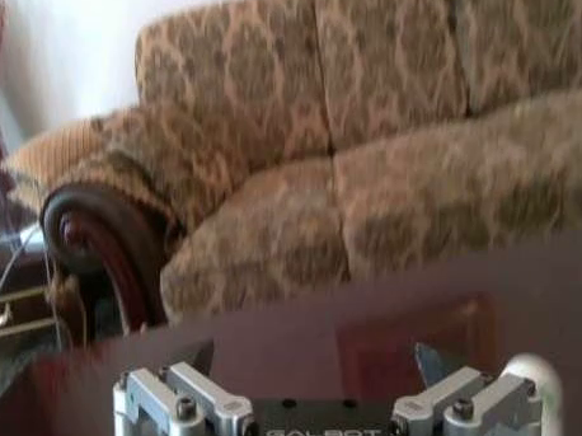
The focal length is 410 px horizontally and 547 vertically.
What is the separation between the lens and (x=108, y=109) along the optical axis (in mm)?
1963

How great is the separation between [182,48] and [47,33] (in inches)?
31.11

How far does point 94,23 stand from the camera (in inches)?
75.34

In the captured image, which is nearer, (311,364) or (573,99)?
(311,364)

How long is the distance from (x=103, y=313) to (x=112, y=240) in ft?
0.732

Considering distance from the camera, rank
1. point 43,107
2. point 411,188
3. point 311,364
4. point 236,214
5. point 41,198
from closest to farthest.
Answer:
point 311,364
point 411,188
point 236,214
point 41,198
point 43,107

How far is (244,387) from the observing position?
573mm

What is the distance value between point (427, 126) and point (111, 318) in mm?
1239

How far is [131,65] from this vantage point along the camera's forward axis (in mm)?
1952

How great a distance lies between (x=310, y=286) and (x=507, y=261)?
1.804ft

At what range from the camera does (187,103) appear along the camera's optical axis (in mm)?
1655

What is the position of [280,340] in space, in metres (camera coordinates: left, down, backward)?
(0.017, 0.144, -0.650)

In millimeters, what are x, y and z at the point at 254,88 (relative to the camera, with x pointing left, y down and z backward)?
(144, -385, -1632)

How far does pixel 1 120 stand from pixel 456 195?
2.141 m

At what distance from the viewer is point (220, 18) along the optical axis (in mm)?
1629

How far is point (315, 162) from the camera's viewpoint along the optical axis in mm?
1590

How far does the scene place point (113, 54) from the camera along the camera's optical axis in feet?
6.372

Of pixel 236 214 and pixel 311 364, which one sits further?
pixel 236 214

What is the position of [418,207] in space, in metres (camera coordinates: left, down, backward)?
(-0.331, -0.020, -1.075)

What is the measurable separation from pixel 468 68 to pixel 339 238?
85.0cm

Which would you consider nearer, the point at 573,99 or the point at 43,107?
the point at 573,99

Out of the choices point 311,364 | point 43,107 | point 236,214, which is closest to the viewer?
point 311,364

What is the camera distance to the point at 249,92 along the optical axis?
163.5 cm
